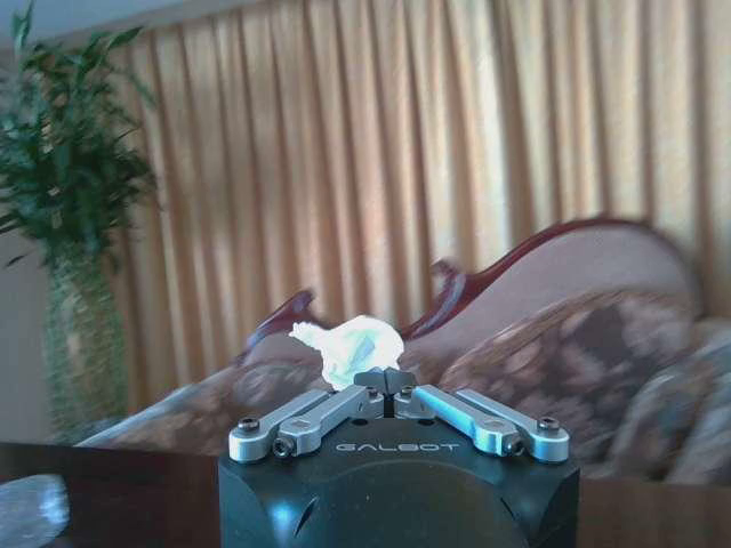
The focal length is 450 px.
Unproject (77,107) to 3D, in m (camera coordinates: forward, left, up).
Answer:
(1.915, 1.226, 0.734)

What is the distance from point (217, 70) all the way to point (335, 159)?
0.83 metres

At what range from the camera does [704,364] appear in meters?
1.10

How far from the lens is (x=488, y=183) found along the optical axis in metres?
2.03

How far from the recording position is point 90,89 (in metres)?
1.91

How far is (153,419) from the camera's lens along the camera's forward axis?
134.2cm

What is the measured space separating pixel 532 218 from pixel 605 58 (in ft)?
2.44

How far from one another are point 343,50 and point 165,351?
6.374ft

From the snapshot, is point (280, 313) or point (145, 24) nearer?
point (280, 313)

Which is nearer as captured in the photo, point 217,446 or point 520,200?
point 217,446

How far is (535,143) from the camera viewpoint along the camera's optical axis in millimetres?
2016

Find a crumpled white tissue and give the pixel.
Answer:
(348, 345)

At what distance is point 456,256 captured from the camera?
6.927ft

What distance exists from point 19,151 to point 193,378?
1417mm

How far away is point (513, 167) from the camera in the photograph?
2025mm

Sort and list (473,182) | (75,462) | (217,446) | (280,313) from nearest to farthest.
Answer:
1. (75,462)
2. (217,446)
3. (280,313)
4. (473,182)

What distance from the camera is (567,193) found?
202.1 cm

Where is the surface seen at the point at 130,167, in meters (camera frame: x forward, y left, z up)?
(1.983, 1.026, 0.492)
